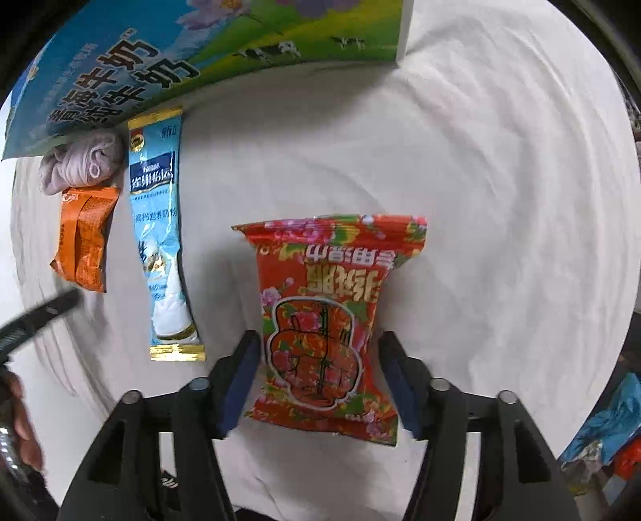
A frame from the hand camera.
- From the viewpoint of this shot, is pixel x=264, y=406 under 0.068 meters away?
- no
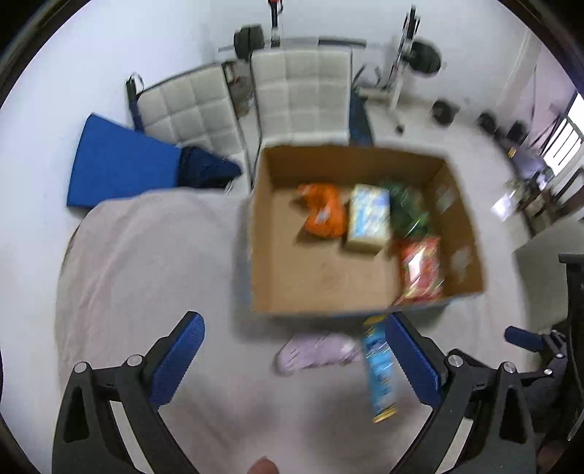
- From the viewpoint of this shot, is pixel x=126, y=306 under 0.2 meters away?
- no
